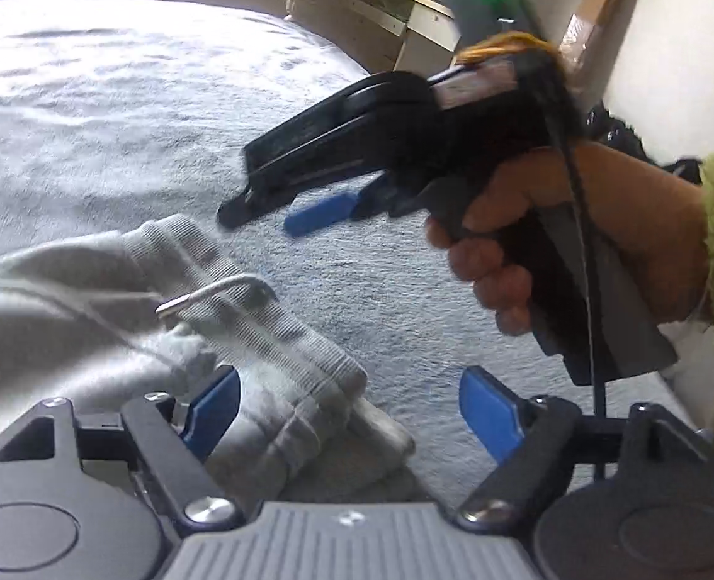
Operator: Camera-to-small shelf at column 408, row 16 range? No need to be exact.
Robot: 55 inches.
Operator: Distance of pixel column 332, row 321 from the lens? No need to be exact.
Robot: 13 inches.
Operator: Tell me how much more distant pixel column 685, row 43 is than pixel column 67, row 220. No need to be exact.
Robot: 29 inches.
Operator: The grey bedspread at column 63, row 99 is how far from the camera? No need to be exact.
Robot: 17 inches.
